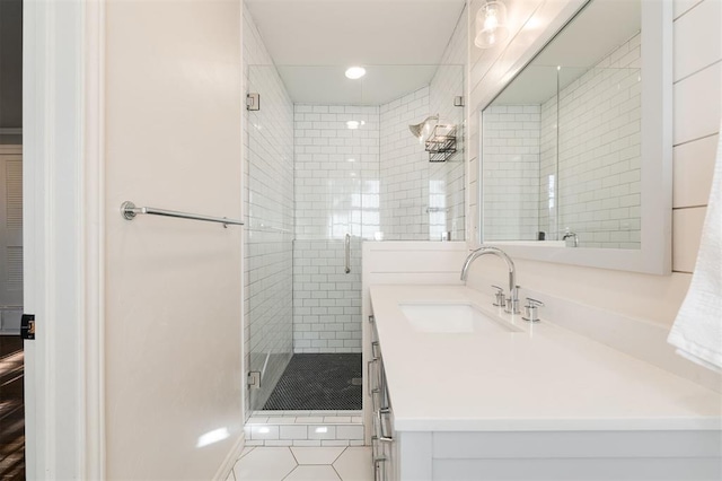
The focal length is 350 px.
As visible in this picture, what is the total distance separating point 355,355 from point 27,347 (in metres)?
1.85

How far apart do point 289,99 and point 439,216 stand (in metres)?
1.39

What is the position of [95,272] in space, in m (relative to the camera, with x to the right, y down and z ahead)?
(-0.65, 0.08, 0.85)

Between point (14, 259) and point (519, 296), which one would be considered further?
point (14, 259)

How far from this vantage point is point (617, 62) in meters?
0.90

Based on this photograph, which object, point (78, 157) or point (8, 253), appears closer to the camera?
point (78, 157)

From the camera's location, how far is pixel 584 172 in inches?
41.2

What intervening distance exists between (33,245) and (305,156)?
6.11 ft

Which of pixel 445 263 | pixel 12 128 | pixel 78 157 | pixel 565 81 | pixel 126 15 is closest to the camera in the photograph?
pixel 78 157

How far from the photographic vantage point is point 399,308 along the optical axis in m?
1.42

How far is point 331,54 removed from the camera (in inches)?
101

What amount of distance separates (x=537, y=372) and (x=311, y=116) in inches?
89.2

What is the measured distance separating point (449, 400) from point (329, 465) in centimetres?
152

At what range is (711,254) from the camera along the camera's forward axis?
49 centimetres

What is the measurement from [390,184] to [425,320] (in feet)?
3.65

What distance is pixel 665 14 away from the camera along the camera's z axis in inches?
29.0

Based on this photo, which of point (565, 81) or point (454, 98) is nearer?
point (565, 81)

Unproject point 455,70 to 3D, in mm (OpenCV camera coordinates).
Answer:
(601, -1083, 2203)

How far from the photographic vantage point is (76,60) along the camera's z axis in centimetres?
81

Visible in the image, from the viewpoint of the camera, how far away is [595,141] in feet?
3.29

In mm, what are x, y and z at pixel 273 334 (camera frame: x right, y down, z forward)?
(-630, 679, 2490)

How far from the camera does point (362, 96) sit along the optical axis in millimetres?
2445

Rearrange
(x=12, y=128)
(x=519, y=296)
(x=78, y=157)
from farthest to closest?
1. (x=12, y=128)
2. (x=519, y=296)
3. (x=78, y=157)
